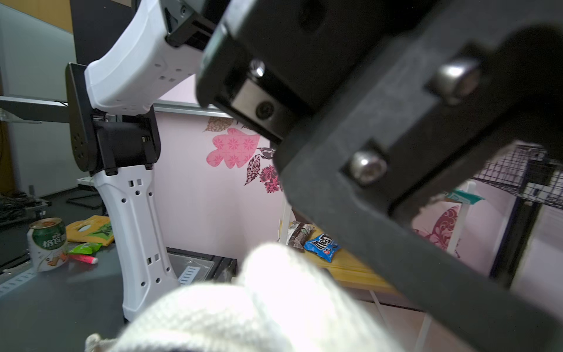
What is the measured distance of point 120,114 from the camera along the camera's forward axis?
0.26 m

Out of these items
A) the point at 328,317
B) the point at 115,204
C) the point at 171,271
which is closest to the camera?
the point at 328,317

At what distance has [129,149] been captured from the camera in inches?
10.73

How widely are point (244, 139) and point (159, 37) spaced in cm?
39.4

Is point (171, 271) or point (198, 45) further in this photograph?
point (171, 271)

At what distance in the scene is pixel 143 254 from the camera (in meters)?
0.27

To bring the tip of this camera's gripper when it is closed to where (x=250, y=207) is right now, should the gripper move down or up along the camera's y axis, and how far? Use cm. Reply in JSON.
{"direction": "down", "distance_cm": 6.5}

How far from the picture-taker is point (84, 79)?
24.8cm

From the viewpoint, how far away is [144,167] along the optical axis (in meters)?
0.29

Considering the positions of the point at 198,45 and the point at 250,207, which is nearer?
the point at 198,45

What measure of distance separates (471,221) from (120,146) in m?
0.81

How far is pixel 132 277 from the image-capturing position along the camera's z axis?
0.847ft

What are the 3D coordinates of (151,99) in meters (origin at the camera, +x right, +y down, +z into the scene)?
(-0.144, -0.075, 0.233)

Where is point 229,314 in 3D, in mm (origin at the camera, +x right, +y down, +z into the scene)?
(-15, 46, 66)

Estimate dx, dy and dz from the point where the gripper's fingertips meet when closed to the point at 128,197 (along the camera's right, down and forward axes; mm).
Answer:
(-193, -12, 171)

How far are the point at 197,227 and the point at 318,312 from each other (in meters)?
0.64

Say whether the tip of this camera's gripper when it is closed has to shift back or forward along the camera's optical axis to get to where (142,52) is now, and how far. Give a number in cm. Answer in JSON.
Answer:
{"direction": "forward", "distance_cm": 9.3}

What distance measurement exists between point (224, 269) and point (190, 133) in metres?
0.39

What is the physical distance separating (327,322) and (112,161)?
302 mm

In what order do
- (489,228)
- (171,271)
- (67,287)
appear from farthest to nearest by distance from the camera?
1. (489,228)
2. (67,287)
3. (171,271)

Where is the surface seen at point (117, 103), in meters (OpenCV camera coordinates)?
(-0.188, -0.071, 0.238)

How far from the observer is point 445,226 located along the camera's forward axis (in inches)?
21.34

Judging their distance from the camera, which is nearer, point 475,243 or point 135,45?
point 135,45

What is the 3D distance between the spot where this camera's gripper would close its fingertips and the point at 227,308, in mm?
31

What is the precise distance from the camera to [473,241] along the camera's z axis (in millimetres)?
539

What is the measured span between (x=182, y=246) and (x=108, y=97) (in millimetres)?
539

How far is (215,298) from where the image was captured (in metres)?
0.07
